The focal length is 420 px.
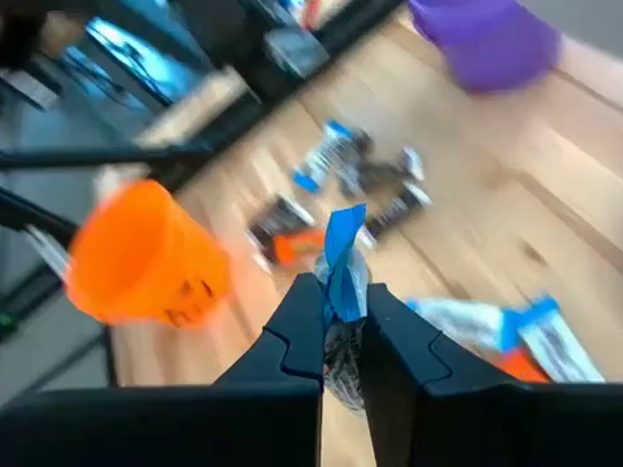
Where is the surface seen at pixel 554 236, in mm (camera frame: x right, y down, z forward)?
(198, 3, 342)

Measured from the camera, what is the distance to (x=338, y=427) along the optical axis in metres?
0.361

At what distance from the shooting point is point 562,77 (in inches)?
15.74

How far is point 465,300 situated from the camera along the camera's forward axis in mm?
355

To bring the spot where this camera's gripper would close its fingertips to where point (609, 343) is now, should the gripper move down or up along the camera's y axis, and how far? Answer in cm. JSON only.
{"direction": "down", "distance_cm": 5.9}

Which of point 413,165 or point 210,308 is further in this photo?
point 210,308

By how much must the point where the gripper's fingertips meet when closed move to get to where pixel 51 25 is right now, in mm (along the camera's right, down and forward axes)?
(-128, -112, 78)

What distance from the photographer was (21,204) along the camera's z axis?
1.767 ft

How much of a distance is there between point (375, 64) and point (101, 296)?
16.83 inches

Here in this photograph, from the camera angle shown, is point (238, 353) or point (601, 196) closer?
point (601, 196)

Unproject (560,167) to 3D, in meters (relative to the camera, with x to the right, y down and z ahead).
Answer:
(0.216, -0.057, 0.364)

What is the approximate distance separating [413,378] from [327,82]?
553 mm

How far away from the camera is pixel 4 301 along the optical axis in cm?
70.1

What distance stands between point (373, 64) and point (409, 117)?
0.113m

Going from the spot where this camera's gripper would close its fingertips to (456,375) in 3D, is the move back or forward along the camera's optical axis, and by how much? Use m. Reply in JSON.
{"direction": "back", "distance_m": 0.049}

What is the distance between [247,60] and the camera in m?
0.536

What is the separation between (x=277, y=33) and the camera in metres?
0.556

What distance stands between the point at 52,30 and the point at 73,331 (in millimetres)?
2249

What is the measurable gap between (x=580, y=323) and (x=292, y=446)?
340 millimetres

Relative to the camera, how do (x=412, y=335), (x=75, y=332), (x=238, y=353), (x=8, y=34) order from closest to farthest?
1. (x=412, y=335)
2. (x=8, y=34)
3. (x=238, y=353)
4. (x=75, y=332)

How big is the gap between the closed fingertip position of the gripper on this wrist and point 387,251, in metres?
0.309

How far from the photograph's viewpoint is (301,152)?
53.0 cm

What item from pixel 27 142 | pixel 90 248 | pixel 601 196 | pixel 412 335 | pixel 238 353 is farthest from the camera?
pixel 27 142

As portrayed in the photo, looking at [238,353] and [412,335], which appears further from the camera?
[238,353]

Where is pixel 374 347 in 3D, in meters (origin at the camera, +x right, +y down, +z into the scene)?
(0.012, 0.021, 0.080)

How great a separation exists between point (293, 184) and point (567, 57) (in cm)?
31.2

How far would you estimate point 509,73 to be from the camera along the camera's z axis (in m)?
0.398
